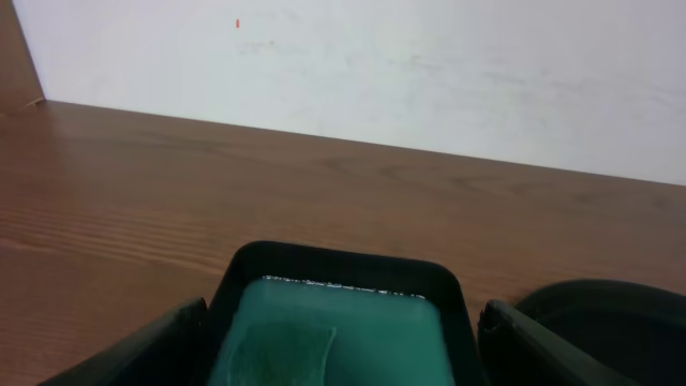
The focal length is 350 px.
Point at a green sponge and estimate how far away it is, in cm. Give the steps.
Position in the image: (282, 350)
Edge pixels: (234, 353), (327, 353)
Size in pixels = 327 - 234 = 93 px
True size: about 6.6 cm
Distance from the camera = focal length * true size / size in pixels = 350 * 6.6 / 93 = 24.8 cm
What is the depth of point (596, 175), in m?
0.615
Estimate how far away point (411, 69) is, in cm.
54.2
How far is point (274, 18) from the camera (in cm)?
51.6
